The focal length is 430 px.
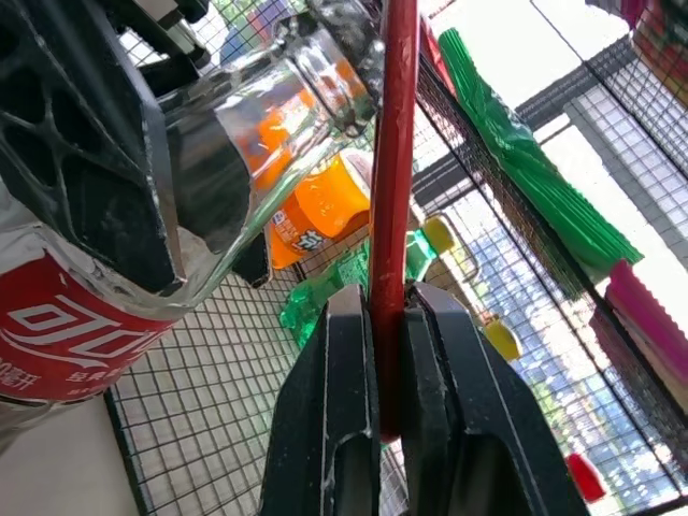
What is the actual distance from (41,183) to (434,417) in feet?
0.233

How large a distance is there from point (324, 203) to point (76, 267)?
310 mm

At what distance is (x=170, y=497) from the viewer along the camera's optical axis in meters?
0.193

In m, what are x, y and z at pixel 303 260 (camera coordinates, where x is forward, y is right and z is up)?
(0.428, -0.034, -0.005)

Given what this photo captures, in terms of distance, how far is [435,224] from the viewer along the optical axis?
36.1 cm

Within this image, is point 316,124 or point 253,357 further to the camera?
point 253,357

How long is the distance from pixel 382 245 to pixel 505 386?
0.033 meters

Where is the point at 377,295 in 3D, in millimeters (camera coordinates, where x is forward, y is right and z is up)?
(84, 8, -8)

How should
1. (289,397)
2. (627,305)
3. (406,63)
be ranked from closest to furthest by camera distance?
(289,397) < (406,63) < (627,305)

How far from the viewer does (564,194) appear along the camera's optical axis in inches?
8.31

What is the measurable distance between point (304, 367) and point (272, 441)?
0.013 meters

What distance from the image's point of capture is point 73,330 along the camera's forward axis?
96mm

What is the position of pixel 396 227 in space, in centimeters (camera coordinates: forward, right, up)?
(8.3, 1.1, 0.6)

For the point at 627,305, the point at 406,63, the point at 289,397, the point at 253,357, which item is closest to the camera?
the point at 289,397

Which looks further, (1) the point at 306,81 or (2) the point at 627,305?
(2) the point at 627,305

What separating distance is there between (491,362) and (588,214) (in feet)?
0.564

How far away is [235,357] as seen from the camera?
11.27 inches

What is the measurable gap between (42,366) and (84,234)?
4.9 cm

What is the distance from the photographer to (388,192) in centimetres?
8.3

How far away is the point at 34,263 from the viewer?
3.32 inches

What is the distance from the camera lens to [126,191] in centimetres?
6.7

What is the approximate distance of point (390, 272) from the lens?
8.3 cm
